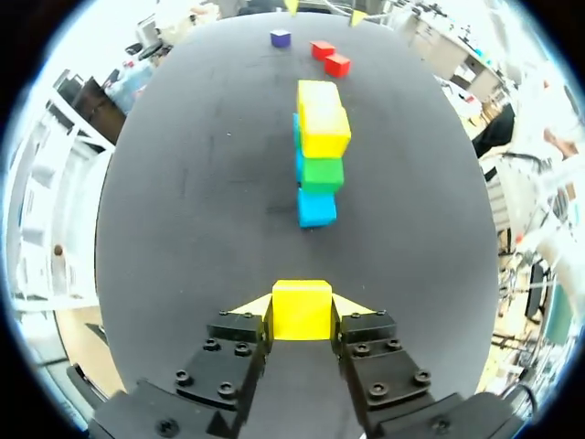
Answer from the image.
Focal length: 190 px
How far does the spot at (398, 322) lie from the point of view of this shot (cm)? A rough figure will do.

around 19 cm

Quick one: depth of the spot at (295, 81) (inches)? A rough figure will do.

around 10 in

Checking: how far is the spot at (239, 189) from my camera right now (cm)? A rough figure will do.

around 20 cm

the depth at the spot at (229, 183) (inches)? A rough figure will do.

around 8 in

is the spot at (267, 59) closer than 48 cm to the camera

yes

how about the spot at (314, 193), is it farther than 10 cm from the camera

yes

